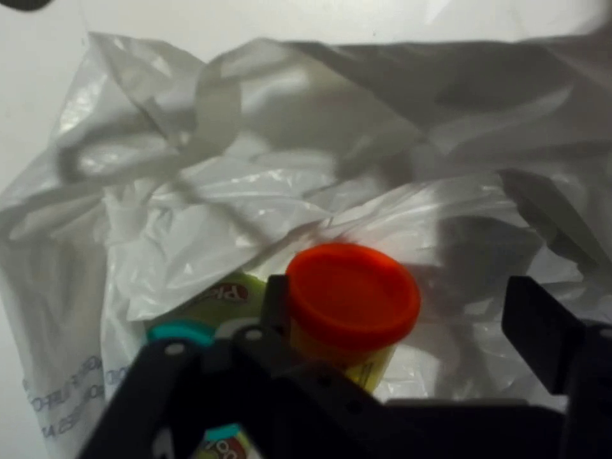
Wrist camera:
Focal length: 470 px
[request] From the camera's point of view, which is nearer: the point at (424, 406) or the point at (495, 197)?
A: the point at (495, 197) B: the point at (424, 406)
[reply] B
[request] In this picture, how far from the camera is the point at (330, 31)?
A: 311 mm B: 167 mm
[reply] B
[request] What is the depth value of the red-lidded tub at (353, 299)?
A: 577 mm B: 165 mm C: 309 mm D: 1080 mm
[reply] B
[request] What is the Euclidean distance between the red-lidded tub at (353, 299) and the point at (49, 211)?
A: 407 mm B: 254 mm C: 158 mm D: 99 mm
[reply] D
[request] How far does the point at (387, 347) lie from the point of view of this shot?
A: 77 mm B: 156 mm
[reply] B
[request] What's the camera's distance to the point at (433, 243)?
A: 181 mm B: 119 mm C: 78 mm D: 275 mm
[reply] A
